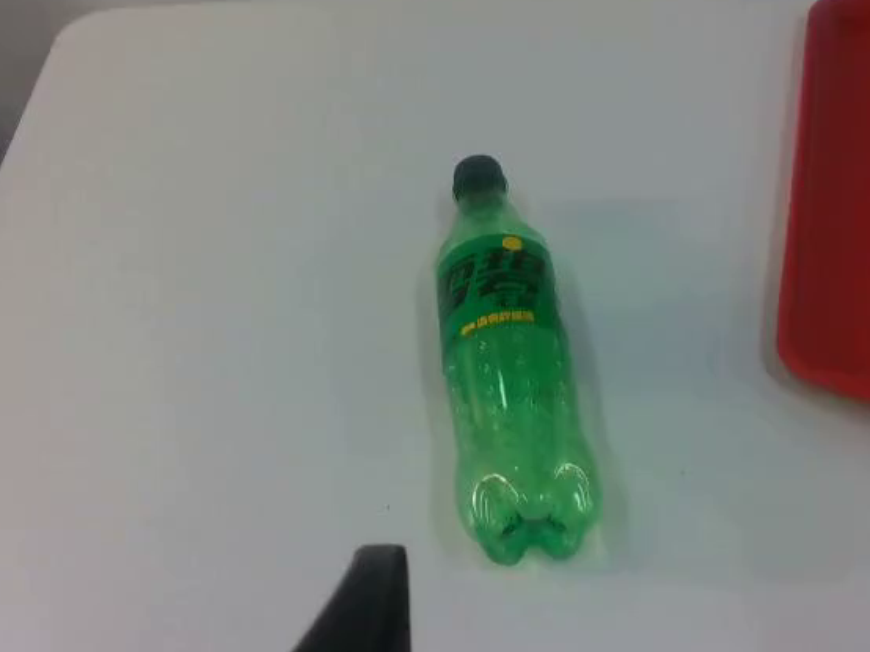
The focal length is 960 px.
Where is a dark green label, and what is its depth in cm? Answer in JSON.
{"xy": [498, 285], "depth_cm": 46.0}
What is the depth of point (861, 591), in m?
0.412
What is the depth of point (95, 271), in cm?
56.5
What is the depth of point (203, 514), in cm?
45.6
